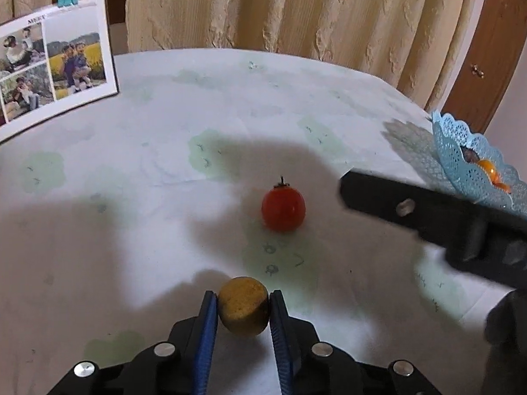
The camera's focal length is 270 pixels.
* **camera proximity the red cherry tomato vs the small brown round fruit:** the small brown round fruit
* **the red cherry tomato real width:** 3 centimeters
